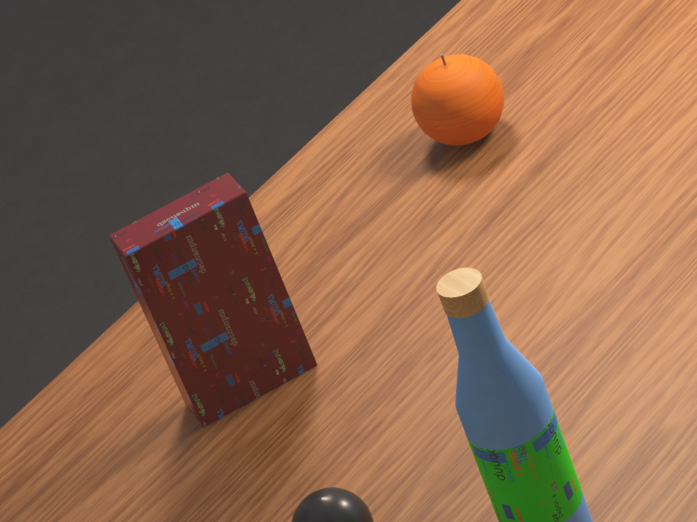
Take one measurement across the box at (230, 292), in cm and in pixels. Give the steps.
True span ≈ 10.6 cm
Endpoints: (151, 329), (278, 271)
Apparent span = √((278 - 151)² + (329 - 271)²) = 140 px
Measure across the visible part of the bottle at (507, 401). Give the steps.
True span ≈ 5.9 cm
Endpoints: (460, 418), (545, 388)
Apparent span = √((545 - 460)² + (418 - 388)²) = 90 px
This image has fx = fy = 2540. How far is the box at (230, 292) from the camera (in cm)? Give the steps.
Depth = focal length × true span / apparent span = 2540 × 10.6 / 140 = 192.3 cm
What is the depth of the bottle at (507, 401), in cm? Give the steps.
Depth = focal length × true span / apparent span = 2540 × 5.9 / 90 = 166.5 cm
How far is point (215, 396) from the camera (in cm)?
196.1
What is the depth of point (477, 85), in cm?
213.4
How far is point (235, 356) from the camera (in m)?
1.95
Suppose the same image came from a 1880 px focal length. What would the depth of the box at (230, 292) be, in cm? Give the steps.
Depth = focal length × true span / apparent span = 1880 × 10.6 / 140 = 142.3 cm
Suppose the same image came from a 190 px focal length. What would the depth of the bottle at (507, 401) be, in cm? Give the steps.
Depth = focal length × true span / apparent span = 190 × 5.9 / 90 = 12.5 cm
